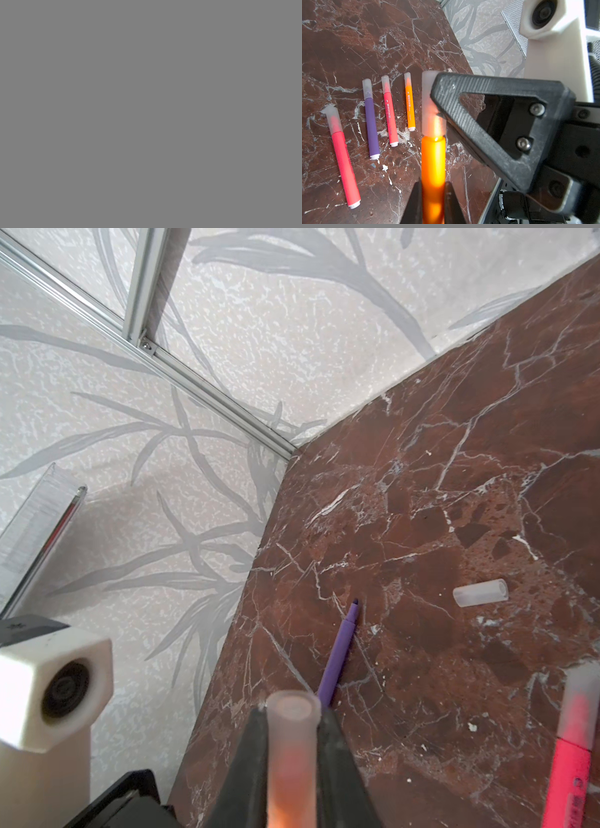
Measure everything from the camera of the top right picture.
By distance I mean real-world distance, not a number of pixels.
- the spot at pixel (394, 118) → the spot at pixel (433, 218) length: 22 centimeters
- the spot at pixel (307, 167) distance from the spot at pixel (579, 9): 30 centimeters
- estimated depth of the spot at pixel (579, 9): 11 centimeters
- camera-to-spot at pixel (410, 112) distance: 30 centimeters
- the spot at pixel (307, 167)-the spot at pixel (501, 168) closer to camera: the spot at pixel (501, 168)
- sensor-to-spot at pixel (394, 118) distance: 26 centimeters
